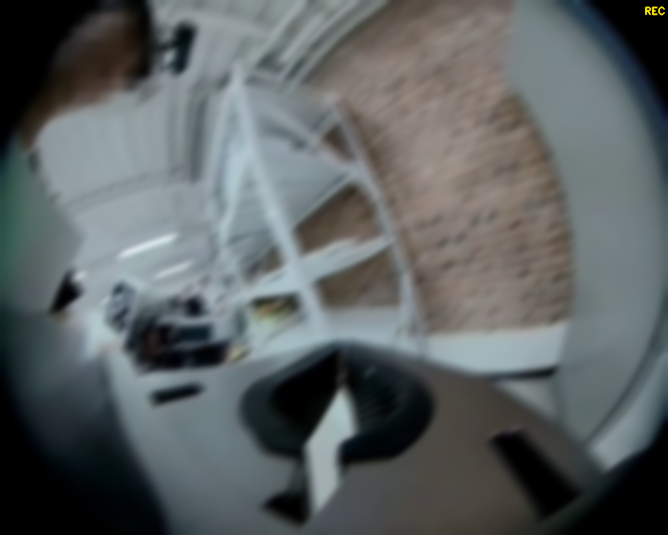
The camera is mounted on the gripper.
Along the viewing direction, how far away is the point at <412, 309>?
roughly 83.8 centimetres

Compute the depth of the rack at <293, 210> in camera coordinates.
roughly 107.1 centimetres

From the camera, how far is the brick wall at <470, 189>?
roughly 55.2 centimetres

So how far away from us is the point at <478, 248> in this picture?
roughly 60.4 centimetres

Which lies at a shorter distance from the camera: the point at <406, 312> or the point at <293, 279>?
the point at <293, 279>

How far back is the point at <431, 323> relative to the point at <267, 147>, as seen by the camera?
roughly 46.3 centimetres

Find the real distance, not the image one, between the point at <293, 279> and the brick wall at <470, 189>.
roughly 81.9 centimetres

